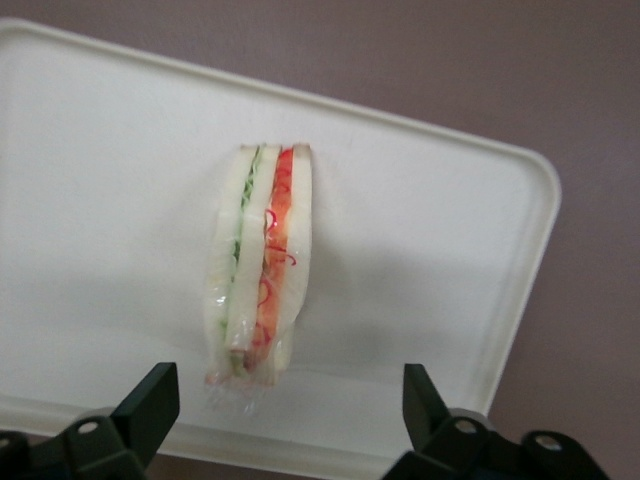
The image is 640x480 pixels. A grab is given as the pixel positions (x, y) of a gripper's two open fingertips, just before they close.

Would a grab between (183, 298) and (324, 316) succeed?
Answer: Yes

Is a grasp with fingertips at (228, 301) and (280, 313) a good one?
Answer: No

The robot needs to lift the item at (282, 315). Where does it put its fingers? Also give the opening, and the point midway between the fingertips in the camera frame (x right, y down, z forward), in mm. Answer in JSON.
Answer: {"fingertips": [[177, 288], [328, 316]], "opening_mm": 79, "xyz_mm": [-36, 30, 201]}

